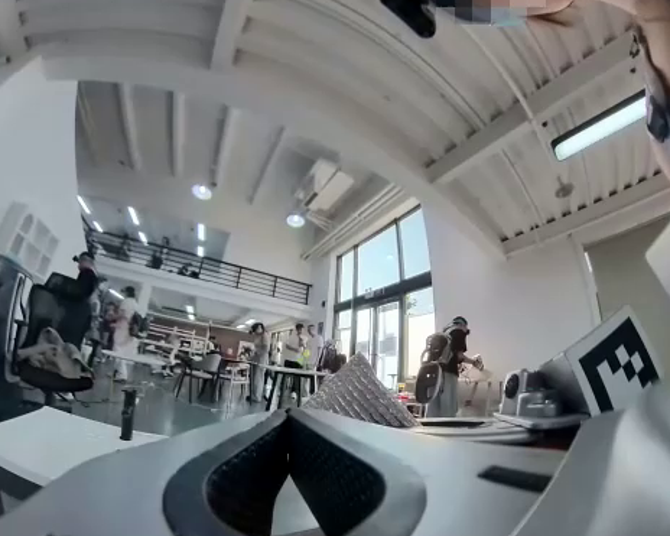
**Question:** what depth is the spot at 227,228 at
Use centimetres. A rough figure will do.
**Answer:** 652cm

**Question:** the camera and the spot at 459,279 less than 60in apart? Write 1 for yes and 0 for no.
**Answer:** 0

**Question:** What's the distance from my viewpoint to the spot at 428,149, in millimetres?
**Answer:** 1826mm

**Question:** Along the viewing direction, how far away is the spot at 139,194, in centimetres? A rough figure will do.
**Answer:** 495cm

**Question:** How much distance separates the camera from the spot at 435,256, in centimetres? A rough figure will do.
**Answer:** 399cm

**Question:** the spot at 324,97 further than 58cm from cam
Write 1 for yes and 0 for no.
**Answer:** 1

